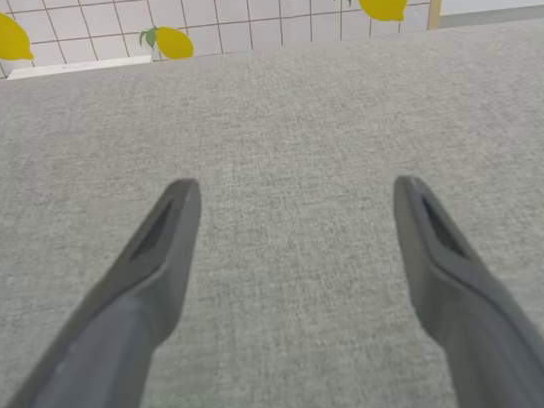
Depth reading at the point at [408, 403], in cm?
10.9 cm
Q: distance between the point at [70, 346] and the point at [101, 353], in cm?
0.4 cm
Give the depth of the point at [210, 274] relative to the camera. In cm, please.
13.9 cm
Do you think the point at [70, 346] or the point at [382, 13] is closer to the camera?
the point at [70, 346]
Tell me which of the point at [407, 356] and the point at [101, 353] sits nearer to the lens.
the point at [101, 353]
Could you estimate how far the point at [94, 111] is from the camera, in cm?
22.3 cm
